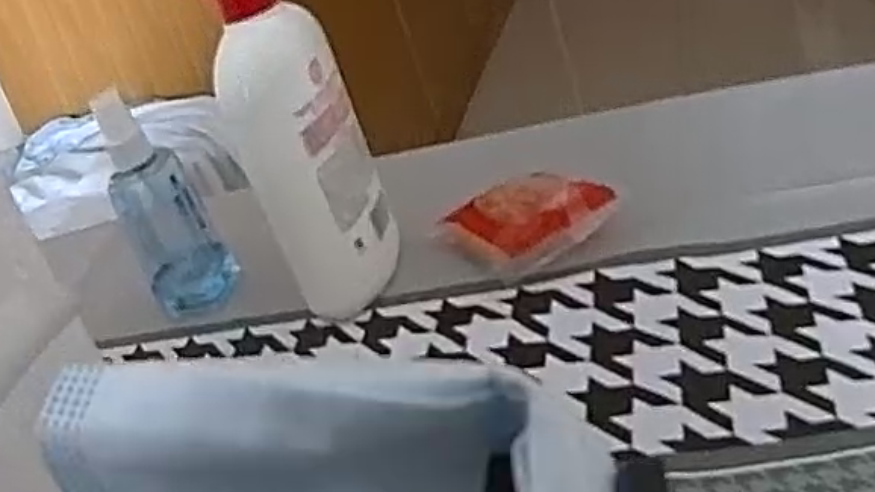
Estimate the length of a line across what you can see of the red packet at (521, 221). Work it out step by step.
True size ≈ 7.4 cm
Opposite edges: (460, 250), (603, 184)
Size in pixels = √((603 - 460)² + (250 - 184)²) = 157 px
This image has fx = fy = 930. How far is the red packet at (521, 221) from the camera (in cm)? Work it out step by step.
Distance from the camera = focal length × true size / size in pixels = 930 × 7.4 / 157 = 43.8 cm
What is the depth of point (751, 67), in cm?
238.4
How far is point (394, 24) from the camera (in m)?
2.099
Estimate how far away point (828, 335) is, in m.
0.343
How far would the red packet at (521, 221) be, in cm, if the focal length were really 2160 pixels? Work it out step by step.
Distance from the camera = focal length × true size / size in pixels = 2160 × 7.4 / 157 = 101.8 cm
